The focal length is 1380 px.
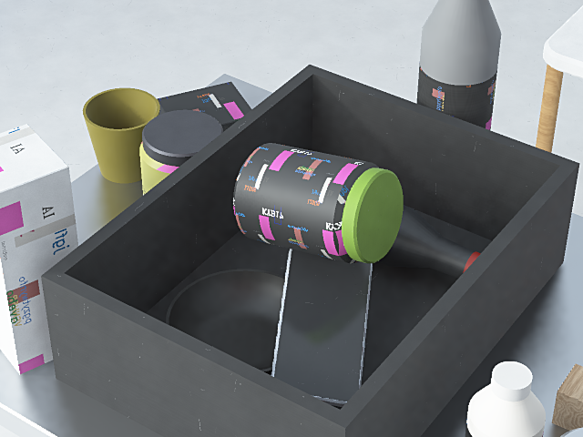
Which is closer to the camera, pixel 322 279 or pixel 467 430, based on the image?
pixel 467 430

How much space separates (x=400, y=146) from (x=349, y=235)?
0.23 m

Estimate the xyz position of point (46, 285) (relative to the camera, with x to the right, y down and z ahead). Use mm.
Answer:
(-203, 56, 1144)

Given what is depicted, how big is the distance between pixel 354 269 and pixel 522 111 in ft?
5.59

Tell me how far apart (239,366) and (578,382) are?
30.1 centimetres

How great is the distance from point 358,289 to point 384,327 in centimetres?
5.6

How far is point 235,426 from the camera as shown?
109.2 centimetres

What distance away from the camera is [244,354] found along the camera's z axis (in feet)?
4.04

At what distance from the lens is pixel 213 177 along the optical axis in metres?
1.29

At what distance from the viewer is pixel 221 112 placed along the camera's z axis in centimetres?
149.3

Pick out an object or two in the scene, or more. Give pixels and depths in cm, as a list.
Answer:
- cup (119, 143): 139.7 cm
- jar (318, 203): 116.7 cm

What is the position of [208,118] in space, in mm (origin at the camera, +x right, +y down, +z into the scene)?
(-83, -99, 1363)

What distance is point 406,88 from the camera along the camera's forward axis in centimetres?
293.9

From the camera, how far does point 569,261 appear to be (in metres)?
1.34

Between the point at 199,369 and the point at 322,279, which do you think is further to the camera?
the point at 322,279

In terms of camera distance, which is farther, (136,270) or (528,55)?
(528,55)

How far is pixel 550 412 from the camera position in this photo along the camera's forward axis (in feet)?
3.89

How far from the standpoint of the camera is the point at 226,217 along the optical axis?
134.2 cm
